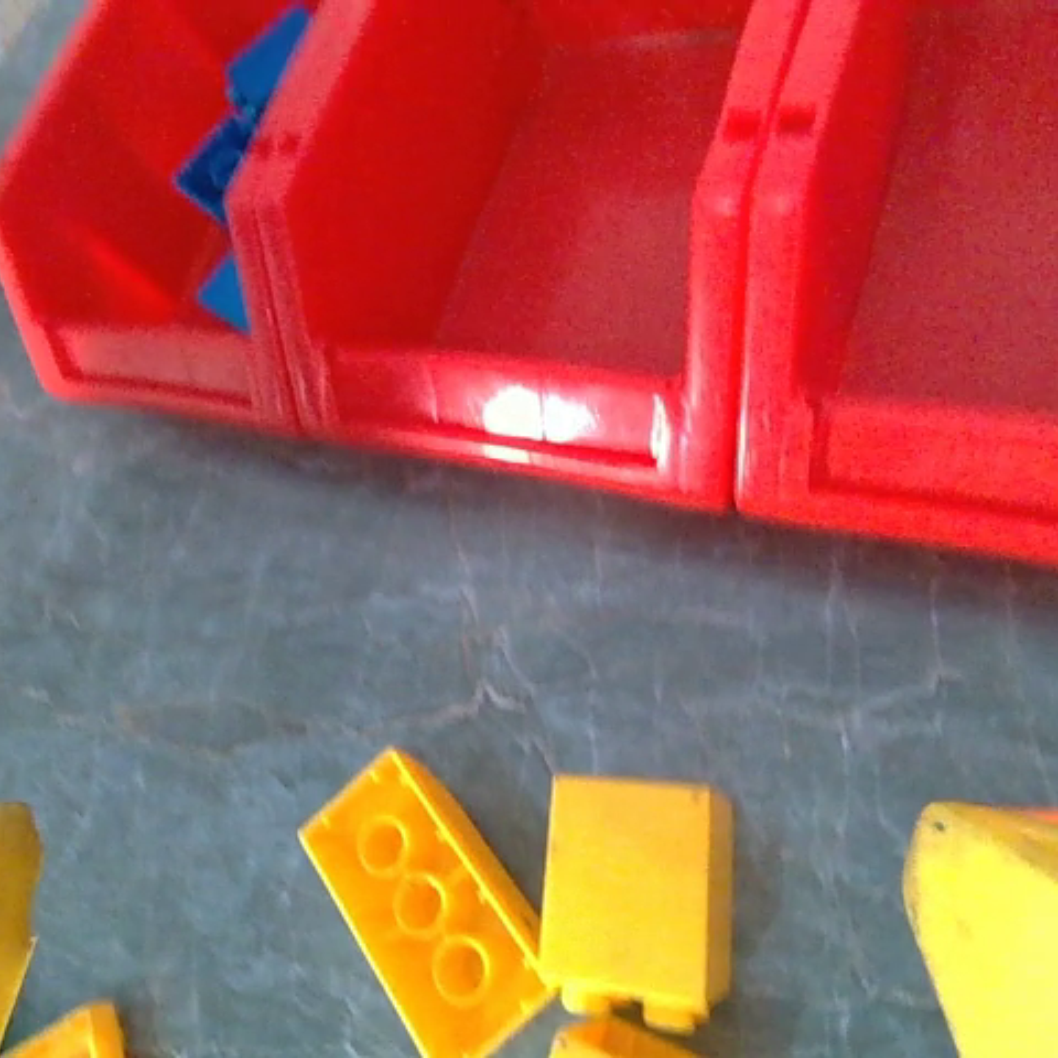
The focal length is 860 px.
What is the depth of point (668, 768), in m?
0.200
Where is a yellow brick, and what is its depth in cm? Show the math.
Position in the image: (635, 904)
Opposite edges: (631, 1000), (649, 783)
Size in pixels = √((649 − 631)² + (1000 − 783)²) = 218 px
Physical size ≈ 3.9 cm
Depth = focal length × physical size / size in pixels = 860 × 3.9 / 218 = 15.4 cm
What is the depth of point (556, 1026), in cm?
18.9
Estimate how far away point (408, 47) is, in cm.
23.8
